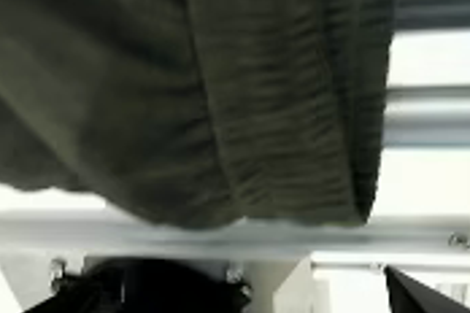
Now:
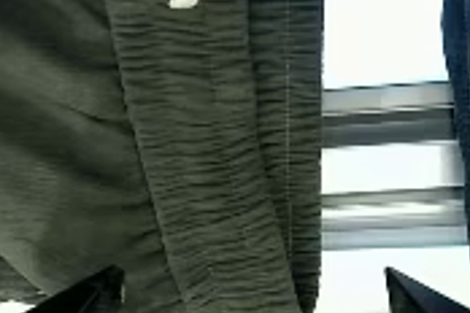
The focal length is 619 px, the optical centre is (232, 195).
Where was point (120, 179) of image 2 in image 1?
[167, 61]
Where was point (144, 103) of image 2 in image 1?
out of view
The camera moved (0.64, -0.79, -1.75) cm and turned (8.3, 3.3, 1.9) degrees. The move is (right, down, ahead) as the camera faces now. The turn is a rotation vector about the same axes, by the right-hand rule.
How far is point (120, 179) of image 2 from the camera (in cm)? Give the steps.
Same point in image 1: (167, 61)
Lens distortion: small
Without the rotation = (167, 61) rotated by (-8.3, -3.3, -1.9) degrees = (129, 155)
Parallax in y = 155 − 179 = -24 px
Pixels from centre = 155 − 195 = -40 px
Depth = (focal length × move down − pixels from centre × move ahead) ÷ parallax = (619 × (-0.79) − (-40) × (-1.75)) ÷ (-24) = (-489.01 − 70) ÷ (-24) = -559.01 ÷ (-24) = 23.3 cm
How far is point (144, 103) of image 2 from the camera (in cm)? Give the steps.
Same point in image 1: out of view, so can't triangulate
Estimated depth ≈ 20.5 cm
